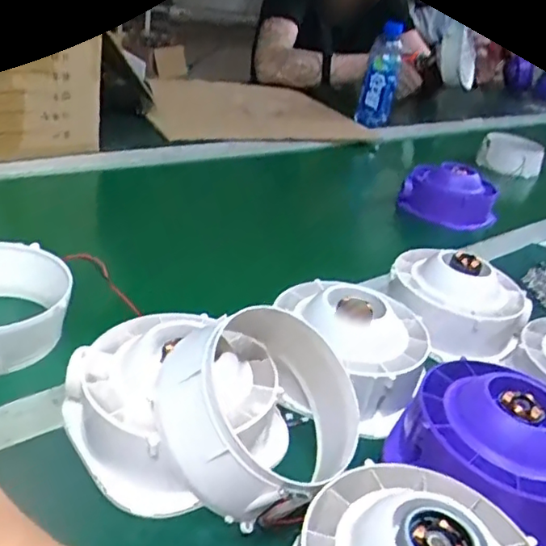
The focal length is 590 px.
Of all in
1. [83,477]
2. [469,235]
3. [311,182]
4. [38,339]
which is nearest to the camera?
[83,477]

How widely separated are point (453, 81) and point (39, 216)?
37.64 inches

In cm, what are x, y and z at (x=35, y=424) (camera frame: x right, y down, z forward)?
(-15.8, 10.1, 39.1)

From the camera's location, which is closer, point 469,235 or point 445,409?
point 445,409

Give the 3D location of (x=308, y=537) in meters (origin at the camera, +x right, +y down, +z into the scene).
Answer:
(0.018, 0.135, 0.300)

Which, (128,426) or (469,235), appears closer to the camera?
(128,426)

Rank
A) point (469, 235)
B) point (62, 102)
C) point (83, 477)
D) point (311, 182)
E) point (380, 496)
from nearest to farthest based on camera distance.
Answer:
point (380, 496) < point (83, 477) < point (62, 102) < point (469, 235) < point (311, 182)

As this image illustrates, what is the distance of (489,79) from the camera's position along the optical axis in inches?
76.76

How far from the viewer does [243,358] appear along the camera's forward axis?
41.2cm

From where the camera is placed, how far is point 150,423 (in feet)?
1.117

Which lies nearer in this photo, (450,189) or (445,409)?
(445,409)

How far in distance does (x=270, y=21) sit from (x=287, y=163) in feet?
1.174

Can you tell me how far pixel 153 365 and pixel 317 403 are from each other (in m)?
0.121

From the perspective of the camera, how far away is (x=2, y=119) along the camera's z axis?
74.9 cm

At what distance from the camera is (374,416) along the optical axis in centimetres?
44.6

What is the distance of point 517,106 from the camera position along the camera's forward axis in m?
1.889

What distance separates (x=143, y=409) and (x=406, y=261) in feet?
1.128

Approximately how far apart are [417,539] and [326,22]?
5.100ft

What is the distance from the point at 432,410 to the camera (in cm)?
40.0

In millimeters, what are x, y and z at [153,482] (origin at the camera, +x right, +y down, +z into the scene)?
(-70, 124, 347)

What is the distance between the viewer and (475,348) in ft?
1.777

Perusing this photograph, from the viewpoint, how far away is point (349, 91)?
4.997ft

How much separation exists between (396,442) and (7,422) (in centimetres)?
26.8
